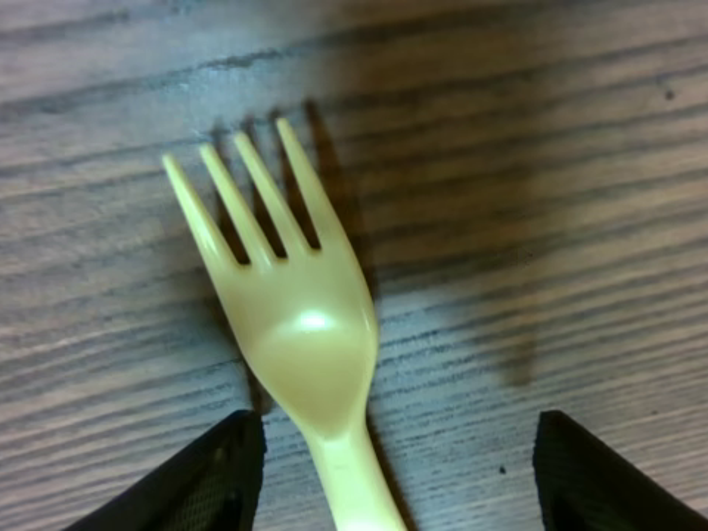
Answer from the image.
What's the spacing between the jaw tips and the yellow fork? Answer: 3.6 centimetres.
